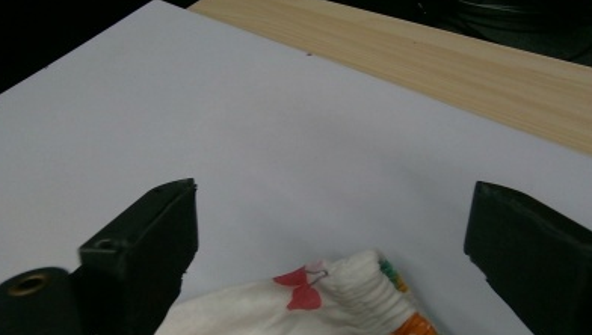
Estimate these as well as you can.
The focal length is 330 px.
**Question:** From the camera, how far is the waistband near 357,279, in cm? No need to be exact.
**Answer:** 11 cm

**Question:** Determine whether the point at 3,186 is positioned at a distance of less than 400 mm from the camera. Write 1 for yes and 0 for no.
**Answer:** 1

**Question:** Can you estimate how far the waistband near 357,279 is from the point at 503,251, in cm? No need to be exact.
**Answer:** 5 cm

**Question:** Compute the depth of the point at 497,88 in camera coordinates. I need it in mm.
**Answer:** 215 mm

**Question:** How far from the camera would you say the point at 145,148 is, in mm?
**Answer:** 204 mm

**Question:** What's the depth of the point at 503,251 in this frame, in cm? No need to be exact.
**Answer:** 8 cm

